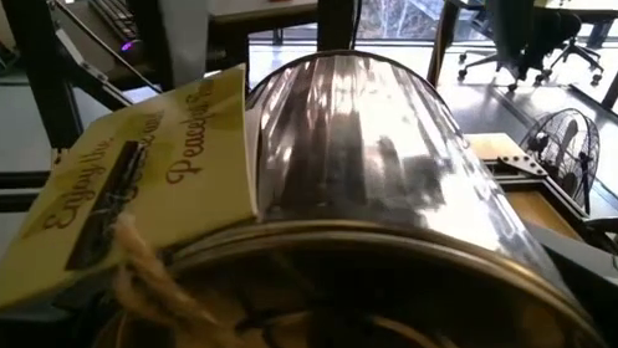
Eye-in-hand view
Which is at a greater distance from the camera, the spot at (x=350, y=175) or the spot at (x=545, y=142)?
spot at (x=545, y=142)

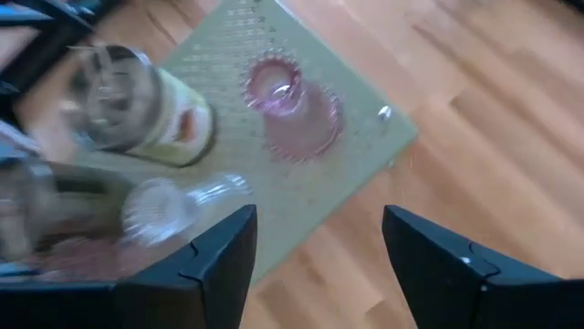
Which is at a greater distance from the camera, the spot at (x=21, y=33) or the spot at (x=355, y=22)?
spot at (x=21, y=33)

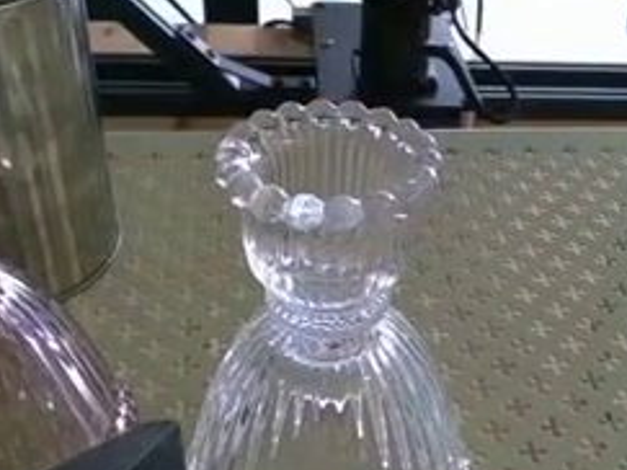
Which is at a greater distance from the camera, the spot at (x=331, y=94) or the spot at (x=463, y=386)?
spot at (x=331, y=94)

